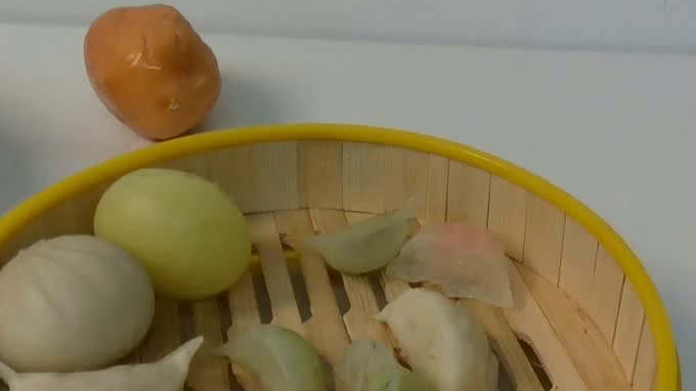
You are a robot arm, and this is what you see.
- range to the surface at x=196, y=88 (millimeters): 456
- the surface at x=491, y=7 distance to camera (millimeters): 568
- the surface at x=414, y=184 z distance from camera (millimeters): 363
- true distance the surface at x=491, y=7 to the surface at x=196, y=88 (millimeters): 206
